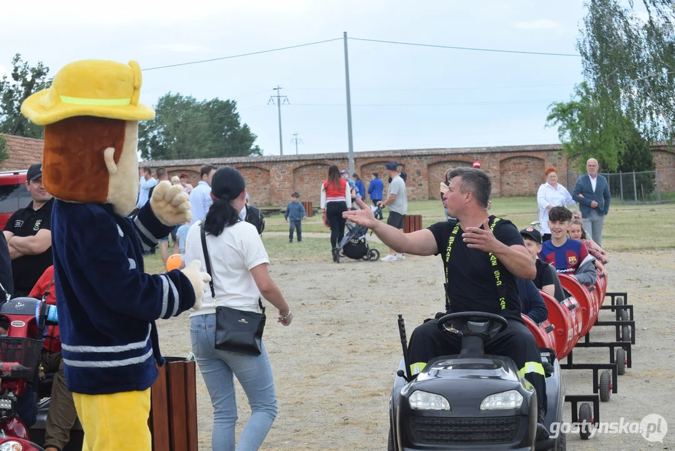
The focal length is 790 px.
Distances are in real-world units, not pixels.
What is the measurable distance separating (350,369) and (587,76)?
34747mm

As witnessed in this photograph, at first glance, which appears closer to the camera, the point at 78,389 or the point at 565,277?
the point at 78,389

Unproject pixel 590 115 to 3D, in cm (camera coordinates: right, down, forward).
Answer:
(1196, -518, 3741)

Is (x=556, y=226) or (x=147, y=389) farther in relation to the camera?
(x=556, y=226)

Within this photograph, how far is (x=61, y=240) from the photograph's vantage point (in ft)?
10.4

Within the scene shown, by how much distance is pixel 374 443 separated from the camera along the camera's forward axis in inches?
209

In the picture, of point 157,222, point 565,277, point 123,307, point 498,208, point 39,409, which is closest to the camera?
point 123,307

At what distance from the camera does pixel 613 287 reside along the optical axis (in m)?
11.9

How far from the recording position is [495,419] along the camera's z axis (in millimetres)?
3719

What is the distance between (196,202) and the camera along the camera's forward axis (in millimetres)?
10688

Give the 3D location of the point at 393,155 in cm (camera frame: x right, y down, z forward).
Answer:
(344, -430, 4841)

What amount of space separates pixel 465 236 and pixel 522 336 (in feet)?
2.04

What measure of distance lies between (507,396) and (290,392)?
3.25 meters

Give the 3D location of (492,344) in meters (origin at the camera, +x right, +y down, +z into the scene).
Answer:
(0.85, 0.65, 4.36)

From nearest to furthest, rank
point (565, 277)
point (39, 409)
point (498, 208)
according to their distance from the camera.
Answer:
1. point (39, 409)
2. point (565, 277)
3. point (498, 208)

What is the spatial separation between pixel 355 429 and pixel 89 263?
10.1 ft

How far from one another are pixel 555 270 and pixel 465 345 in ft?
9.55

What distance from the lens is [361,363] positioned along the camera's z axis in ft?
25.0

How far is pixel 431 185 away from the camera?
48.5m

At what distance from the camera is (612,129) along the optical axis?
130ft

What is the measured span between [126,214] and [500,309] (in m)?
2.28

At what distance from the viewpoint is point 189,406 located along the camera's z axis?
4.38 m

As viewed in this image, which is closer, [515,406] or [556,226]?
[515,406]
